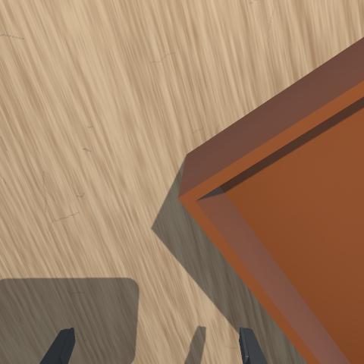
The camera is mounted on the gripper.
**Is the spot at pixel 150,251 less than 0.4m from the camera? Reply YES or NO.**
YES.

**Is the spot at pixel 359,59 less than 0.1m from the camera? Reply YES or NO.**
NO.

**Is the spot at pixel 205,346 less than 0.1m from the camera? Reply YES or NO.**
NO.

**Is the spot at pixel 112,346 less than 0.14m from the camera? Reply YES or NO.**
NO.

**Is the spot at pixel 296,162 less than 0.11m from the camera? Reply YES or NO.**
NO.

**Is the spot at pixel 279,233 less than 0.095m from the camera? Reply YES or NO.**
NO.

